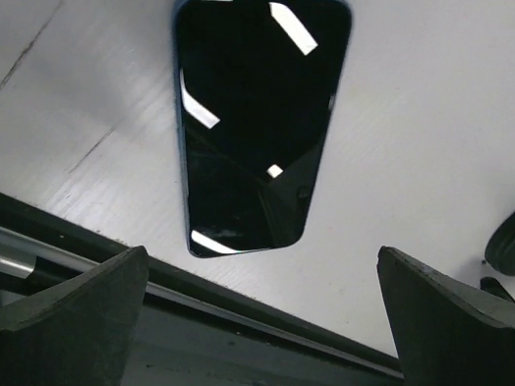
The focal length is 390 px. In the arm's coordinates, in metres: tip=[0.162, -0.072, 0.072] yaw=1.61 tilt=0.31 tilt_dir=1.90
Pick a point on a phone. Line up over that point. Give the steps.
Phone: pixel (259, 119)
Going straight down, the gripper lands at: (228, 162)
Error right in the image ≈ 0.017 m
Error up in the image ≈ 0.021 m
Image right, in the arm's axes = (cos(yaw), sin(yaw)) = (cos(1.61), sin(1.61)) = (-0.039, 0.999)
Image up, in the arm's axes = (-sin(yaw), cos(yaw)) = (-0.999, -0.039)
Move = error right × image right + error up × image up = 0.017 × (-0.039, 0.999) + 0.021 × (-0.999, -0.039) = (-0.022, 0.016) m
Target = tip + move = (0.162, -0.072) + (-0.022, 0.016) = (0.140, -0.056) m
Distance to move = √((-0.022)² + 0.016²) = 0.027 m
Lined up to begin with (within 0.02 m)? 0.027 ≥ 0.02, so no
